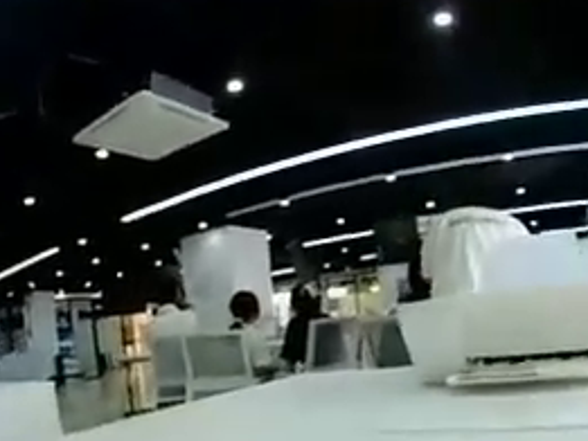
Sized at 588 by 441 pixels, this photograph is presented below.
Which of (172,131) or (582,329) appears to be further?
(172,131)

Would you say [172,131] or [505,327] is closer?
[505,327]

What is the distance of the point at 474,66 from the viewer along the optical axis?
356.8 centimetres

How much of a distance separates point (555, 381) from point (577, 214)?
599.5 cm

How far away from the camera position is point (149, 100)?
3126 mm

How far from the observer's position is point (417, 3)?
2893 millimetres

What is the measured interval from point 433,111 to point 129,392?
4299 millimetres

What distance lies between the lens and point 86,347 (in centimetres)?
515.7

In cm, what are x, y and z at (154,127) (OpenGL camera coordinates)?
(-106.4, 74.3, -349.0)

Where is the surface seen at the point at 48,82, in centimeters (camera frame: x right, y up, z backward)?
(-185.8, 113.5, -316.7)

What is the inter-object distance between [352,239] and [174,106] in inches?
135.63

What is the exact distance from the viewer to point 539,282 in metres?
0.901

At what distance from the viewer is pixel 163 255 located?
18.981 feet

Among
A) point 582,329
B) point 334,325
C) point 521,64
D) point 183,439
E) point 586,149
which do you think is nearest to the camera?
point 183,439

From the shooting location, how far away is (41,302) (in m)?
5.189

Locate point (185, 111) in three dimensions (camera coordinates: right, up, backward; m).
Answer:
(-0.792, 0.815, -3.359)

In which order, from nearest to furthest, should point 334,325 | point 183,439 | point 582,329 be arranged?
point 183,439 → point 582,329 → point 334,325

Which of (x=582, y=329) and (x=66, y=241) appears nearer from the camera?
(x=582, y=329)

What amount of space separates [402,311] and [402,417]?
246mm

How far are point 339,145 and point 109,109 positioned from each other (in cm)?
224.2

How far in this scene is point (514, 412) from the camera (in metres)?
0.453

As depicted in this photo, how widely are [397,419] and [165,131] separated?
11.174 feet

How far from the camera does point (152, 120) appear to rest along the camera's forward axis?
11.101 feet
